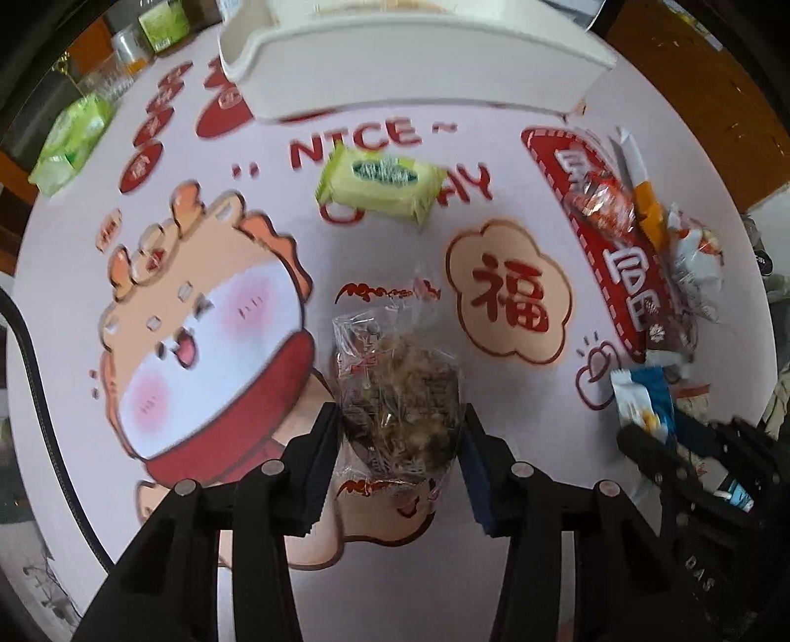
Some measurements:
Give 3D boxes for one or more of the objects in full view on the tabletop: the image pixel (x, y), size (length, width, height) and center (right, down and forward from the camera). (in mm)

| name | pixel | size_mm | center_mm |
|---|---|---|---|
| green snack packet | [405, 187] | [69, 42, 17] | [-8, -81, 171] |

